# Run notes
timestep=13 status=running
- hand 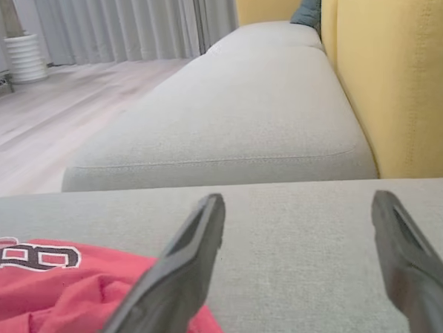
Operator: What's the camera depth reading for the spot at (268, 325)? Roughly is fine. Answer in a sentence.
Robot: The distance from the camera to the spot at (268, 325) is 238 millimetres.
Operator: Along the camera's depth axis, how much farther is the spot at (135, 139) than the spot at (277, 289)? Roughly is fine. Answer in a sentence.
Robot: The range offset of the spot at (135, 139) beyond the spot at (277, 289) is 441 millimetres.
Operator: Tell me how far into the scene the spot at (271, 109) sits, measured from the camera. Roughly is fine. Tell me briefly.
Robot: The camera depth at the spot at (271, 109) is 736 millimetres.
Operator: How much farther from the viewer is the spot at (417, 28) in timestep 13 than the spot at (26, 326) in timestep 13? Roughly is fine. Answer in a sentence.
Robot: Compared with the spot at (26, 326) in timestep 13, the spot at (417, 28) in timestep 13 is farther from the lens by 238 millimetres.
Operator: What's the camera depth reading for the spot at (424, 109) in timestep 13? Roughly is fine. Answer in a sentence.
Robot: From where the picture was taken, the spot at (424, 109) in timestep 13 is about 474 millimetres away.
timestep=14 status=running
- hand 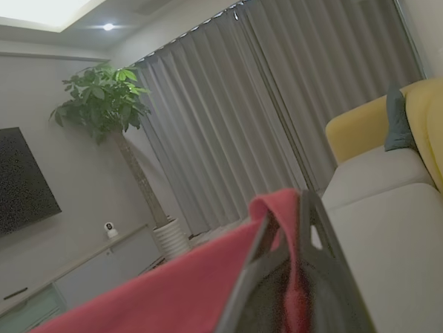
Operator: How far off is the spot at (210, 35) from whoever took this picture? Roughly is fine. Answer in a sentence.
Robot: The spot at (210, 35) lies at roughly 3968 millimetres from the camera.
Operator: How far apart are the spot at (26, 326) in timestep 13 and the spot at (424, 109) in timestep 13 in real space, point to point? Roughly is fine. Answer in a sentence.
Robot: distance from the spot at (26, 326) in timestep 13 to the spot at (424, 109) in timestep 13 is roughly 495 millimetres
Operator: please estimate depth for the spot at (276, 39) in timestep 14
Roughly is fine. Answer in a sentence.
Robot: Relative to the camera, the spot at (276, 39) in timestep 14 sits at a depth of 3689 millimetres.
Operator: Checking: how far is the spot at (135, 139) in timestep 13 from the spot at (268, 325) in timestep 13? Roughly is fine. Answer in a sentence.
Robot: Measured point to point, the spot at (135, 139) in timestep 13 and the spot at (268, 325) in timestep 13 are 525 millimetres apart.
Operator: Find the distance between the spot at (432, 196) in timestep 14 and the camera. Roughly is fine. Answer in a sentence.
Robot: From the look of it, the spot at (432, 196) in timestep 14 is 1197 millimetres from the camera.
